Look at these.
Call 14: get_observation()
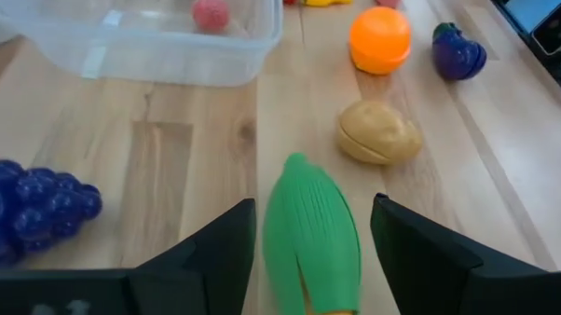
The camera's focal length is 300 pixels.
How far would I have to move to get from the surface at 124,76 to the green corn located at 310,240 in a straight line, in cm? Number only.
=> 18.2
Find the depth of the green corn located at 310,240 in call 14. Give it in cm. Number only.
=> 13.2
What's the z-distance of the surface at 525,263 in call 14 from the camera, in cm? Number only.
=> 6.1
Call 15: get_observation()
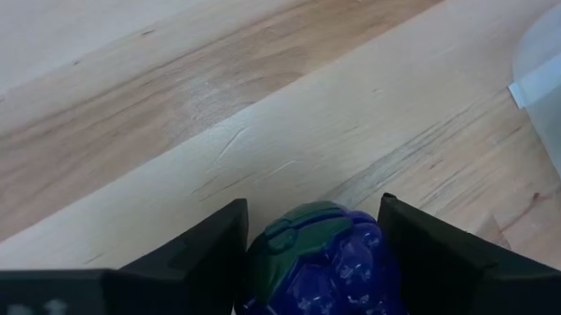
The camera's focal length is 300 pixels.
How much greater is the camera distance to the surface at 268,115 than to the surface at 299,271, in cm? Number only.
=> 4.2
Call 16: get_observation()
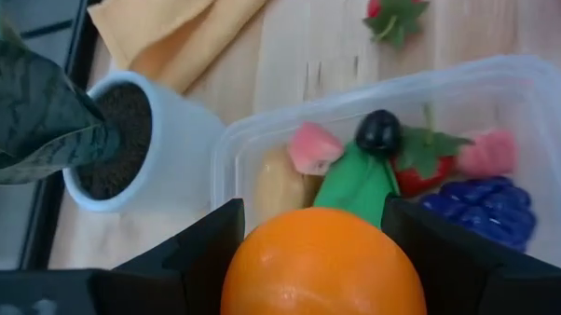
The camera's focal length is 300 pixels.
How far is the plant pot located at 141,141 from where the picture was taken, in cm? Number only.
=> 18.9
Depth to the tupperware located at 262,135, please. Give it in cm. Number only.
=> 18.1
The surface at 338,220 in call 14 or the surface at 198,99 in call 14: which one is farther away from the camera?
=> surface at 198,99 in call 14
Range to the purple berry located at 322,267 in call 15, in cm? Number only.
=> 7.5
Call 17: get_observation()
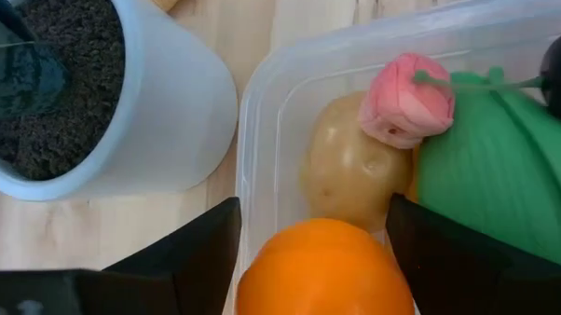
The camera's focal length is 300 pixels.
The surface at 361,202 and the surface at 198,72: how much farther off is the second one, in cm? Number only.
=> 2.2
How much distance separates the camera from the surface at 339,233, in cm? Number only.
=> 8.5
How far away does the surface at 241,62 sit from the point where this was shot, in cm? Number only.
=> 17.1
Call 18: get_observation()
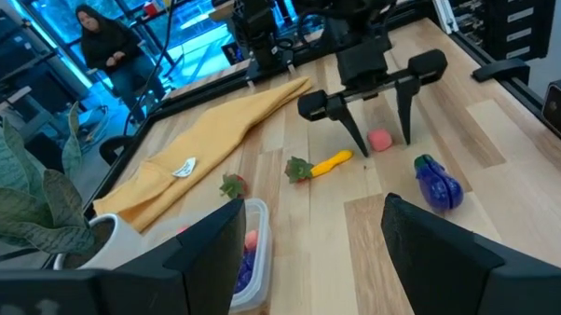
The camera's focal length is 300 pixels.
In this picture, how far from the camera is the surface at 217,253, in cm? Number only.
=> 7.6
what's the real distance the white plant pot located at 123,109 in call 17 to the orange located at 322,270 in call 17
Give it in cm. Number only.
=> 8.0
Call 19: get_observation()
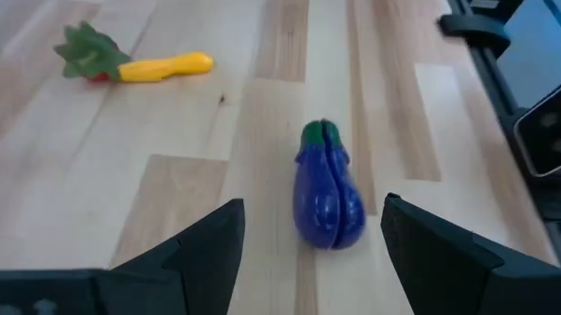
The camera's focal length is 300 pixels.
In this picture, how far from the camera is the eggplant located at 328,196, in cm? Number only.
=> 13.6
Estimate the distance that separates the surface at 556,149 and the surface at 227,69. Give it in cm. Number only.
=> 21.2
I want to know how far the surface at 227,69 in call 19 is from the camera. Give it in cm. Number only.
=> 22.5
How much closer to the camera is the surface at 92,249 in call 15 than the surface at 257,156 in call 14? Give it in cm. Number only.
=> 10.0
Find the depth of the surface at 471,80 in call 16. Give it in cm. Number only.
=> 13.2
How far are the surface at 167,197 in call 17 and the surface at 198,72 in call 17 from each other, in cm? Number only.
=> 8.5
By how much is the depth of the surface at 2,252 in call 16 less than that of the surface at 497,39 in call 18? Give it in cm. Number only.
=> 26.9
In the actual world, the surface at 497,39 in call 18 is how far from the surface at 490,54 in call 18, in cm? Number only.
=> 3.2
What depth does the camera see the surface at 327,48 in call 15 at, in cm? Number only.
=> 12.2
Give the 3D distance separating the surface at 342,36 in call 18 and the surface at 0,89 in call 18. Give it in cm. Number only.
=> 454.7
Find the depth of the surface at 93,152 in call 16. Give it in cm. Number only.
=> 17.8
